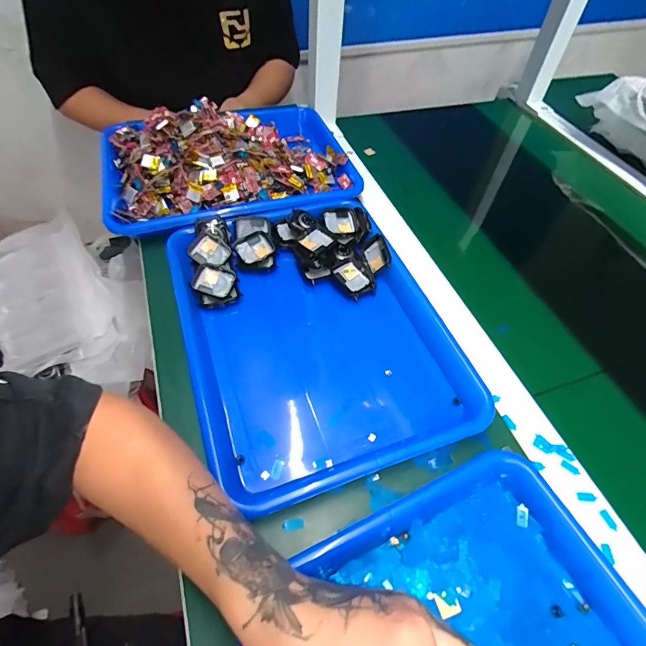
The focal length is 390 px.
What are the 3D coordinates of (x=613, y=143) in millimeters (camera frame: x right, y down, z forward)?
(490, -303, 665)

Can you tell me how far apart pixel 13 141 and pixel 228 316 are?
948mm

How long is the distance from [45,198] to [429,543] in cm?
127.6

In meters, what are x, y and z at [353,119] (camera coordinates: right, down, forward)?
(0.055, -0.363, 0.703)

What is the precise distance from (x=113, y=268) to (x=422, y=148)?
2.161 feet

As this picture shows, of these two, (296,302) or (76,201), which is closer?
(296,302)

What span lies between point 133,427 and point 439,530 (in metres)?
0.246

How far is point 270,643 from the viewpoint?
19.3cm

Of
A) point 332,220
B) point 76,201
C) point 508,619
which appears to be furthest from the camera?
point 76,201

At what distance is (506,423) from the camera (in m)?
0.370

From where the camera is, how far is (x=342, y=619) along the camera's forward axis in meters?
0.191

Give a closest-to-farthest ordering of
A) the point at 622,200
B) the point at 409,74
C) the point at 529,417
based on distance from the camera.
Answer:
1. the point at 529,417
2. the point at 622,200
3. the point at 409,74

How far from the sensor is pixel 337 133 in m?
0.679

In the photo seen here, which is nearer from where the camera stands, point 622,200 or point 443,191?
point 622,200

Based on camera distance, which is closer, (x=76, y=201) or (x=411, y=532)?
(x=411, y=532)

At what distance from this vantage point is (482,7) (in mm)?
1228

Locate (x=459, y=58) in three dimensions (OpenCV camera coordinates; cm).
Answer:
(44.2, -85.5, 127.5)

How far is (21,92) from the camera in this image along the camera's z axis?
2.738 ft

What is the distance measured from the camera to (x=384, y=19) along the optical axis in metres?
1.143

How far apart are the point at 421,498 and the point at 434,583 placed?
57 millimetres

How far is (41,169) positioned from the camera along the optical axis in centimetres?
102.6

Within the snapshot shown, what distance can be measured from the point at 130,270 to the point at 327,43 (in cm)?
49.8

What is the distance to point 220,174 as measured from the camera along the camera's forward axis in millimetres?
510
